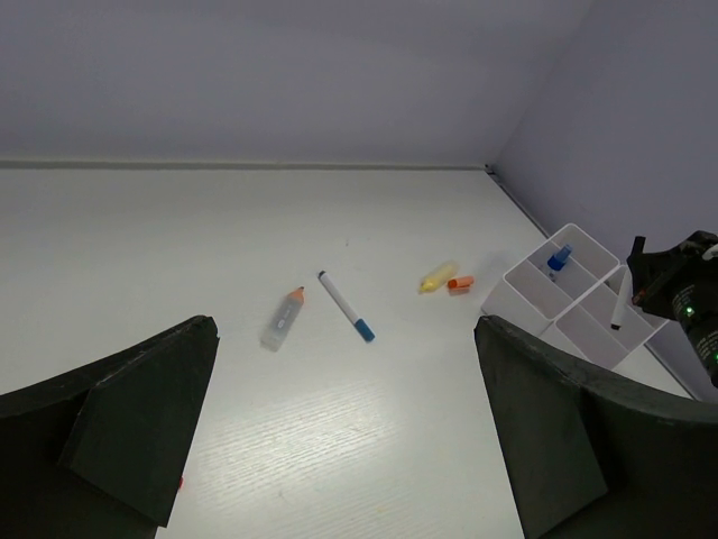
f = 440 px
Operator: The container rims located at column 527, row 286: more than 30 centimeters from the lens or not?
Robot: Yes.
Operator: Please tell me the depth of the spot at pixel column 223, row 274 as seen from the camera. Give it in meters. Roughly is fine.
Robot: 0.56 meters.
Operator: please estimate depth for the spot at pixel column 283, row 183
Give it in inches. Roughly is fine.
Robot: 29 inches.
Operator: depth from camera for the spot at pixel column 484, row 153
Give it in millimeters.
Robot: 1027 millimeters.
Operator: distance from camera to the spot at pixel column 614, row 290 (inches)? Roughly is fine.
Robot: 26 inches.
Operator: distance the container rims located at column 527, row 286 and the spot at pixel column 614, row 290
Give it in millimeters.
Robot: 132 millimeters.
